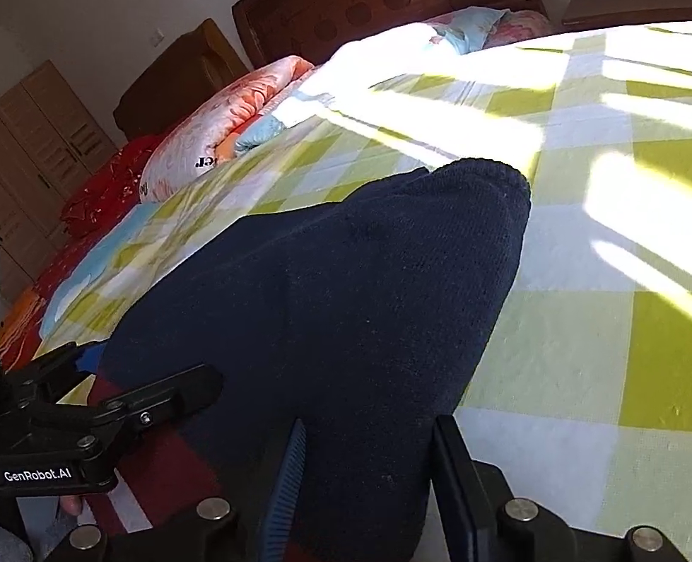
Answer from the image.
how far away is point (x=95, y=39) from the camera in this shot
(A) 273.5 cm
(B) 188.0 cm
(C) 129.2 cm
A
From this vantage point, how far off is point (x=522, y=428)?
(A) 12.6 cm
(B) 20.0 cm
A
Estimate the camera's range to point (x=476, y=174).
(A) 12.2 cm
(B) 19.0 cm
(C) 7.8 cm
B
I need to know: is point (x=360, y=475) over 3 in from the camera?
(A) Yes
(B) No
A
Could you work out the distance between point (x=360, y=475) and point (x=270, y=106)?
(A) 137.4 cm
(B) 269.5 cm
A
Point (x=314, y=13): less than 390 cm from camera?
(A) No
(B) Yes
B
